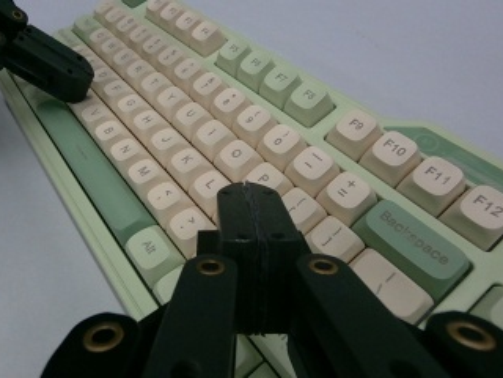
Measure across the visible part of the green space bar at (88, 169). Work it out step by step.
Real size ≈ 1.7 cm
Edges: (77, 177), (106, 158)
Size in the image = √((106 - 77)² + (177 - 158)²) = 35 px
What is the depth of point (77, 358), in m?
0.05
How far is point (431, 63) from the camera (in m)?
0.22
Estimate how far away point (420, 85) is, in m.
0.21
